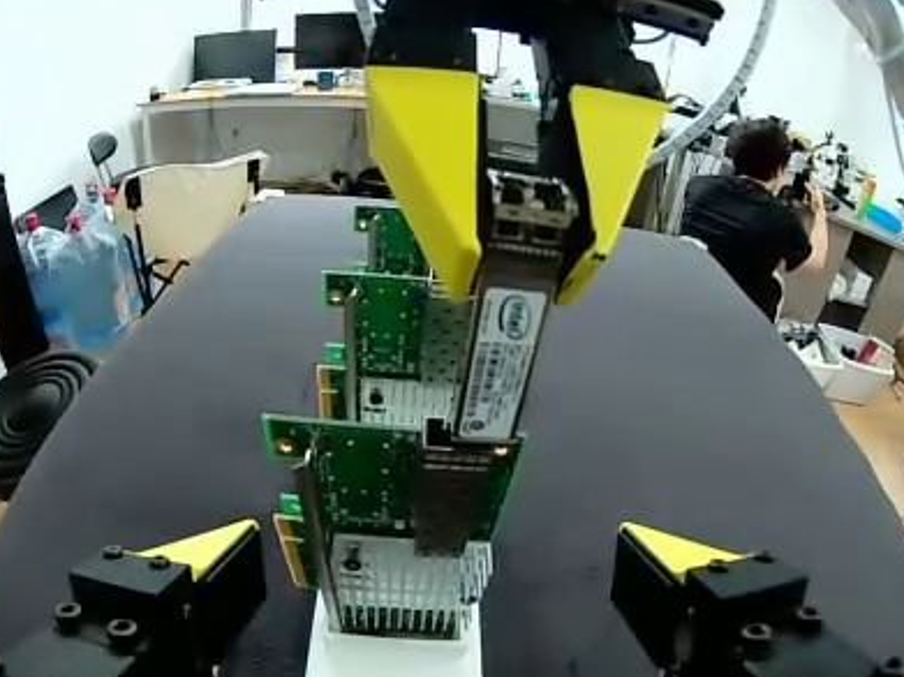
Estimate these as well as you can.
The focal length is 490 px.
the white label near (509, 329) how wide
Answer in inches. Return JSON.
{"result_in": 0.5}
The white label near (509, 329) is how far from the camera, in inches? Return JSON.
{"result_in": 3.7}
